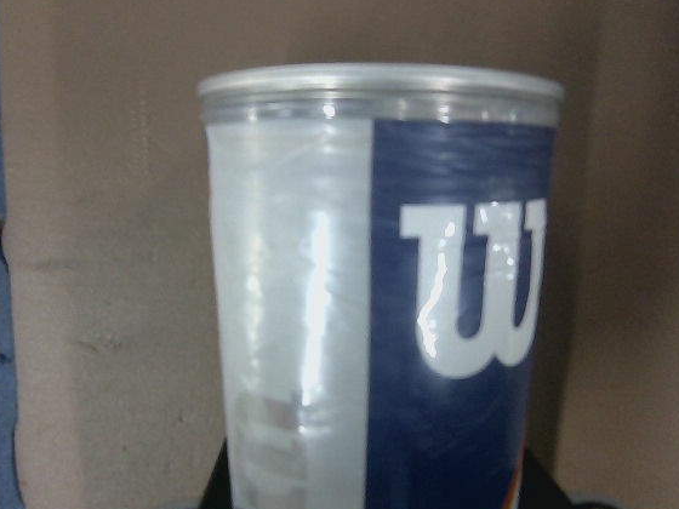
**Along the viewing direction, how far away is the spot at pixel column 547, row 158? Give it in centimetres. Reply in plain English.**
The spot at pixel column 547, row 158 sits 12 cm from the camera.

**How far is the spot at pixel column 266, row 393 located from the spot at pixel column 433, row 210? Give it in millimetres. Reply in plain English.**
The 3D distance between the spot at pixel column 266, row 393 and the spot at pixel column 433, row 210 comes to 49 mm.

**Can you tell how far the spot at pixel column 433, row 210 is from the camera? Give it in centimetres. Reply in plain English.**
Looking through the camera, the spot at pixel column 433, row 210 is about 10 cm away.

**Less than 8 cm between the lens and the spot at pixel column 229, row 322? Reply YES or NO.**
NO

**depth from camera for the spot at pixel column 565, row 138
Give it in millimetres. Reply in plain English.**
The spot at pixel column 565, row 138 is at a depth of 165 mm.

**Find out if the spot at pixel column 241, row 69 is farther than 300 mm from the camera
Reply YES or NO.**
NO

